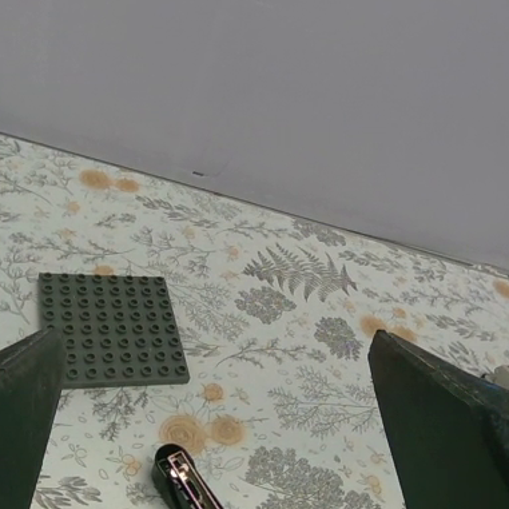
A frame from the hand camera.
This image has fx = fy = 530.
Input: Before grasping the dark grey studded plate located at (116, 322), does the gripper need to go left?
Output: Yes.
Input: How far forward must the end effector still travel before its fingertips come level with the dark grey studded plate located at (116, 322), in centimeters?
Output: Approximately 20.3 cm.
